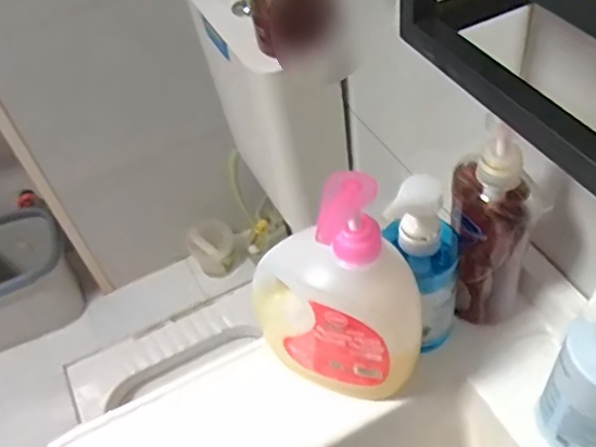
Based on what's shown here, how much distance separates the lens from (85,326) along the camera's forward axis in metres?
1.660

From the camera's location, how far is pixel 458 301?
1.803ft

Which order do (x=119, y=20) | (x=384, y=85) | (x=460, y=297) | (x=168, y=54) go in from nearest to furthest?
(x=460, y=297) < (x=384, y=85) < (x=119, y=20) < (x=168, y=54)

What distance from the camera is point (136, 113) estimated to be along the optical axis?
1.597 meters

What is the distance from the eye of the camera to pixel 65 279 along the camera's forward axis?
1.603 m

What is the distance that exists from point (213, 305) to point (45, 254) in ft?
1.439

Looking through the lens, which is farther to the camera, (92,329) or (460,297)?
(92,329)

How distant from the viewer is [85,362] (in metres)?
1.589

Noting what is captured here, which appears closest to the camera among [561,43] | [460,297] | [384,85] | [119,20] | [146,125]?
[561,43]

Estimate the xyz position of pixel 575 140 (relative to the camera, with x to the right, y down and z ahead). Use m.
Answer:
(0.150, -0.045, 0.319)

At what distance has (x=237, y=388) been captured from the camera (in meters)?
0.608

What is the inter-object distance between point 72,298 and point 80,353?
0.483ft

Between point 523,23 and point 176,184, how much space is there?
4.683 ft

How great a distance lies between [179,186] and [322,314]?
1.410 meters

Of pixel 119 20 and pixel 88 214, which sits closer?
pixel 119 20

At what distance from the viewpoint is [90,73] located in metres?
1.439

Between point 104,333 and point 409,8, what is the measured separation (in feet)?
4.633

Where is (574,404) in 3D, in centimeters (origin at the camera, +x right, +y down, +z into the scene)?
(20.7, 13.5, 44.1)

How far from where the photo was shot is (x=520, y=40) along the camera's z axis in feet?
1.608

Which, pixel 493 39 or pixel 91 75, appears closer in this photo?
pixel 493 39

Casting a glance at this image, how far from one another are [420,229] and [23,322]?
55.37 inches

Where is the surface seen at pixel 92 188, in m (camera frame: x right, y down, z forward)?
(-0.564, -0.097, 1.701)

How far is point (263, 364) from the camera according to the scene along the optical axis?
0.608 meters
